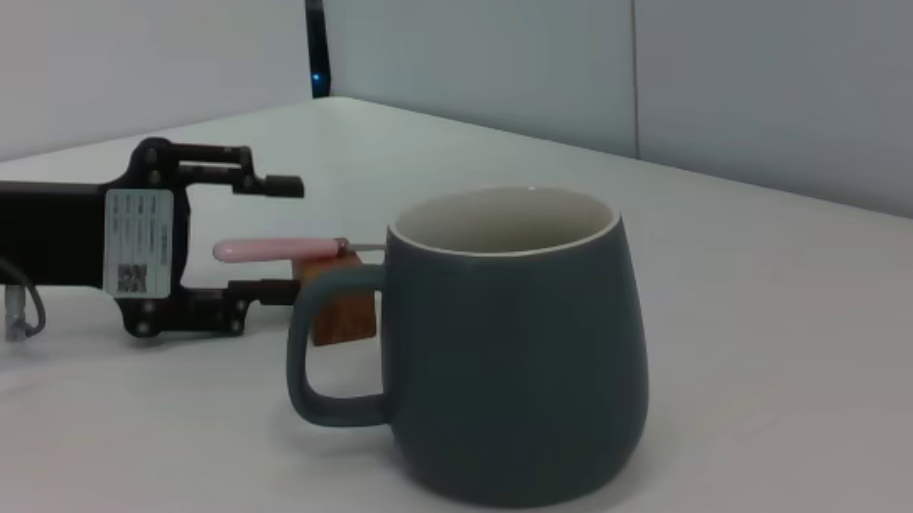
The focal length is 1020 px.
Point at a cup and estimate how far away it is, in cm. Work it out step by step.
Pixel: (513, 400)
Edge pixels: (287, 346), (643, 346)
Apparent size = 643 − 287 = 356 px
Real size ≈ 12.0 cm
Distance = focal length × real size ÷ apparent size = 1020 × 12.0 ÷ 356 = 34.4 cm
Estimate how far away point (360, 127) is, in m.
0.904
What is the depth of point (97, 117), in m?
0.924
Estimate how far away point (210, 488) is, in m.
0.362
